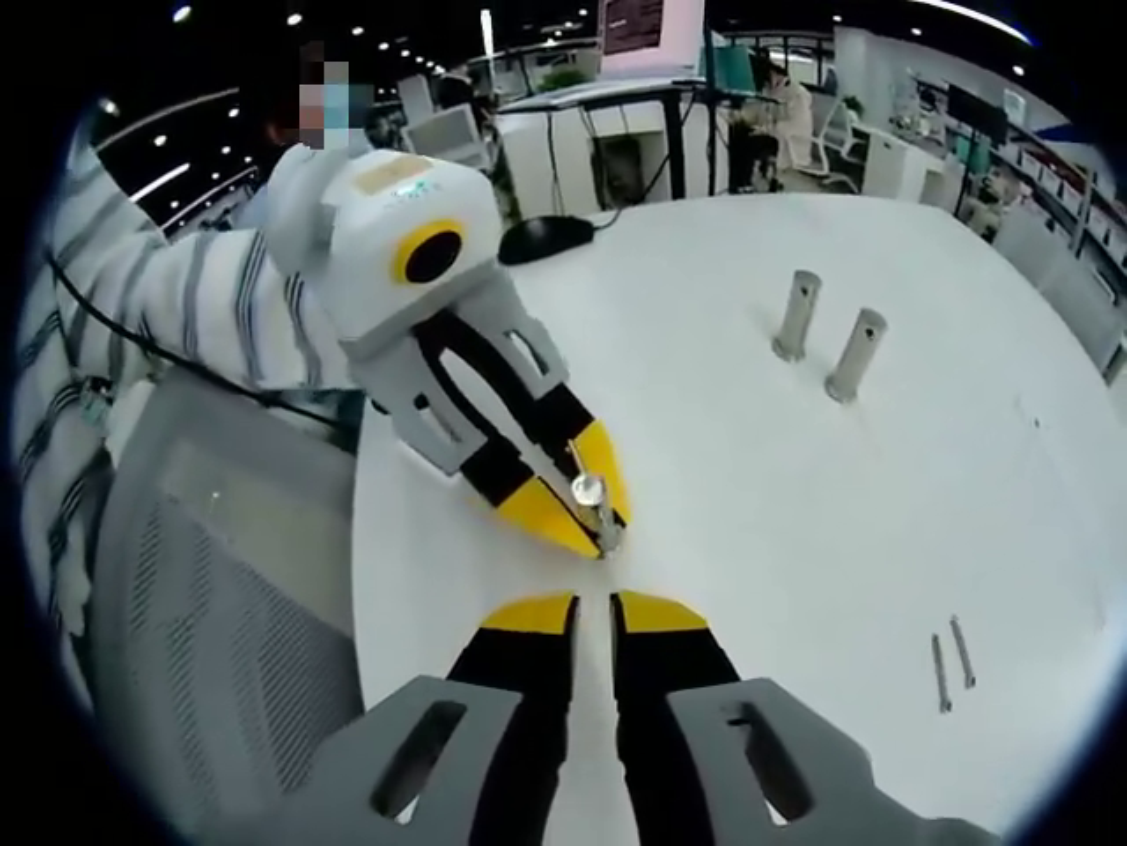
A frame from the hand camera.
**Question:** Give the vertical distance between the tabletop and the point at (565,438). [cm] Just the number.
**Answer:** 5.5

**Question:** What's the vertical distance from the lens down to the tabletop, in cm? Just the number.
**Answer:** 18.1

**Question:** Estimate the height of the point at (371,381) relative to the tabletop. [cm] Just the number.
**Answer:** 10.0

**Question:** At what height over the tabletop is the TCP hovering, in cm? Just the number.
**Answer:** 4.4

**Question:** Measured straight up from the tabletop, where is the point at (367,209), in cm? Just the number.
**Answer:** 16.3

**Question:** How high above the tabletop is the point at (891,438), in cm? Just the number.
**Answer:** 0.0

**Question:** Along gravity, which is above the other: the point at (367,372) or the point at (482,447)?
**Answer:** point at (367,372)

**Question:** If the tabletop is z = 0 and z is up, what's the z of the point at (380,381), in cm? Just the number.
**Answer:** 9.8

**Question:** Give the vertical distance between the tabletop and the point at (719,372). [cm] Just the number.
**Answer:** 0.0

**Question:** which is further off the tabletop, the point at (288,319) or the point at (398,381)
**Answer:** point at (288,319)

